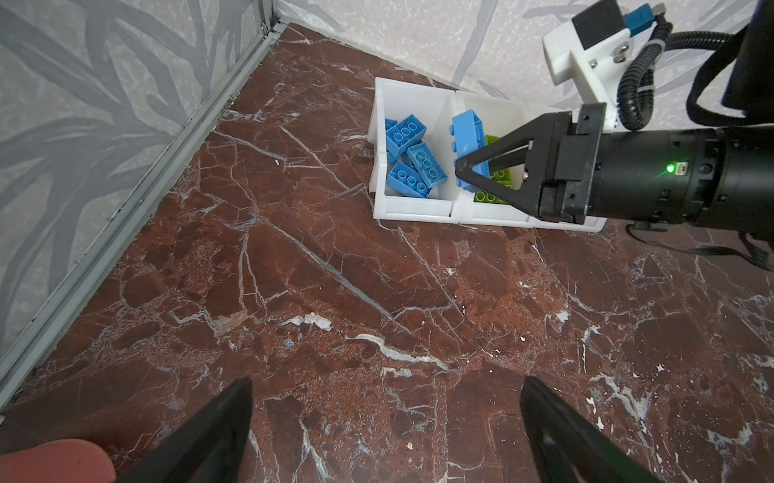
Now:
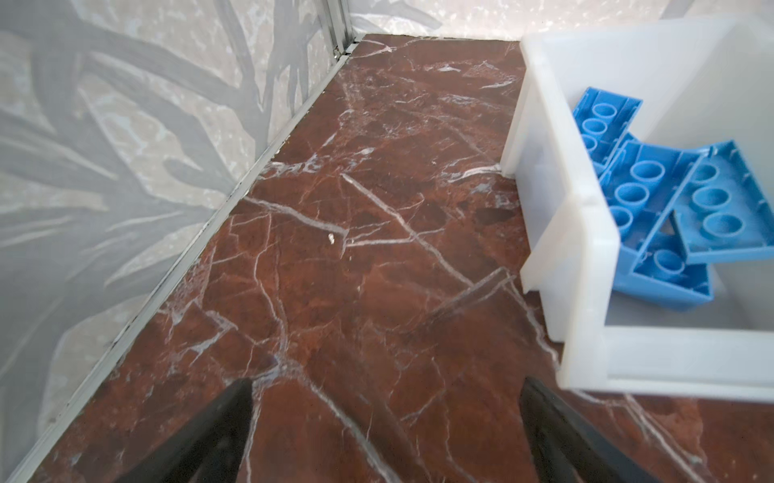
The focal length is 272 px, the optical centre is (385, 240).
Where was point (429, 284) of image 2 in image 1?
[329, 187]
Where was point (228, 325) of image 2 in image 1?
[220, 200]
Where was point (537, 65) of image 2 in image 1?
[378, 95]
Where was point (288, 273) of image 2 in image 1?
[253, 178]
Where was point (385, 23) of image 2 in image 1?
[304, 15]
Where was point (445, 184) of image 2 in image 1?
[339, 141]
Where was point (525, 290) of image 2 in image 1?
[369, 191]
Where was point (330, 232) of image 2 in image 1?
[276, 158]
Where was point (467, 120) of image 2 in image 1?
[354, 106]
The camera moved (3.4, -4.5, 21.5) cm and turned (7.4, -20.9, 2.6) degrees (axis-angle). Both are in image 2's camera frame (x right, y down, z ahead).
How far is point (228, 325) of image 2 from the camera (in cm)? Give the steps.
Same point in image 1: (220, 200)
Lens distortion: small
Corrected for the turn = (220, 200) rotated by (-7.4, 20.9, -2.6) degrees = (336, 243)
Disparity in x = 336 − 228 = 108 px
Pixels from centre = 336 − 385 = -49 px
Depth = (focal length × move right − pixels from centre × move ahead) / disparity = (272 × 3.4 − (-49) × 21.5) / 108 = (924.8 − (-1053.5)) / 108 = 1978.3 / 108 = 18.3 cm
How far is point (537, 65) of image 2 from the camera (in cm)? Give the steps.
Same point in image 1: (378, 95)
Lens distortion: small, but non-square pixels can throw off triangulation
Depth by eye ≈ 15.1 cm
